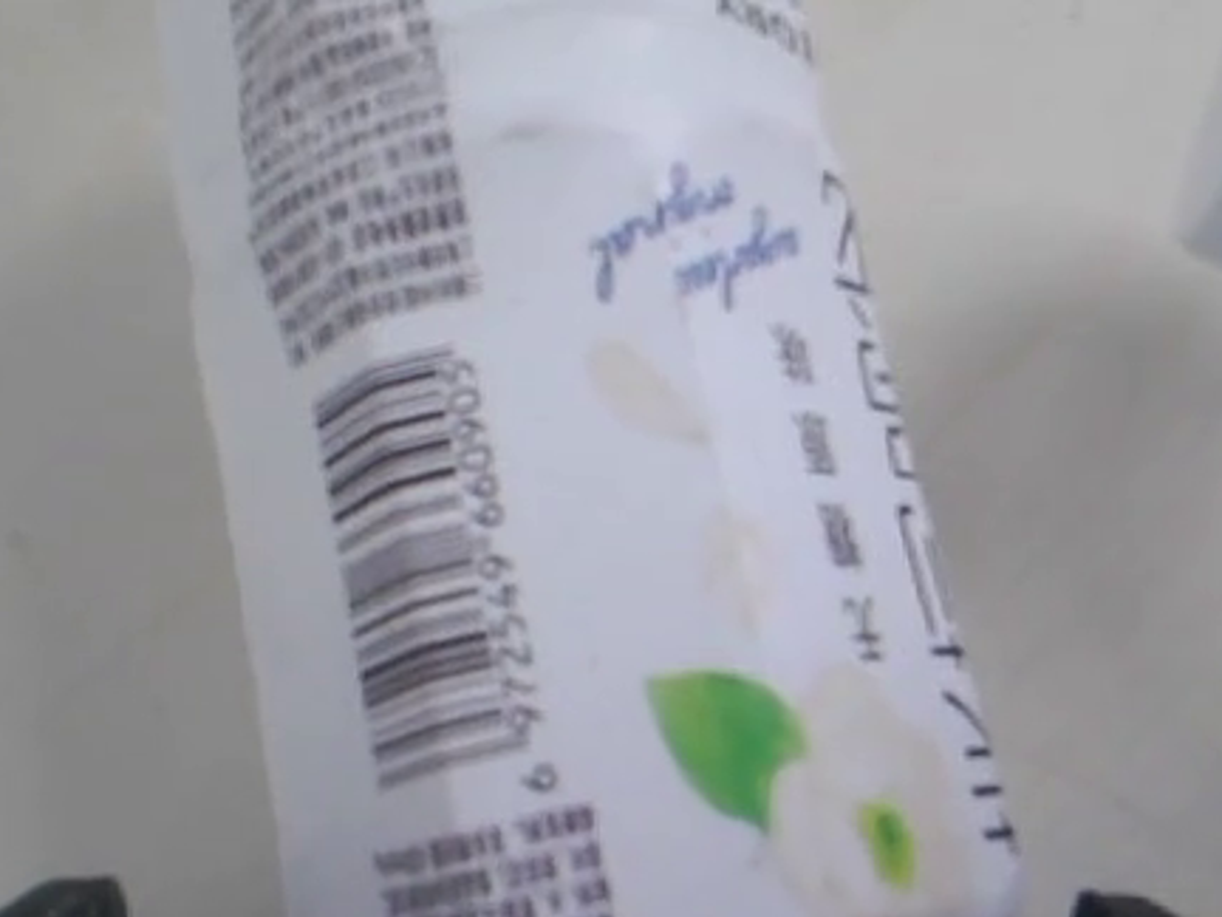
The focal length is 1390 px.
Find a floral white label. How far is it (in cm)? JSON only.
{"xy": [603, 567], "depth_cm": 10.2}
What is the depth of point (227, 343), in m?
0.120
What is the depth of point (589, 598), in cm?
10.2
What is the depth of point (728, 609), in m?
0.103
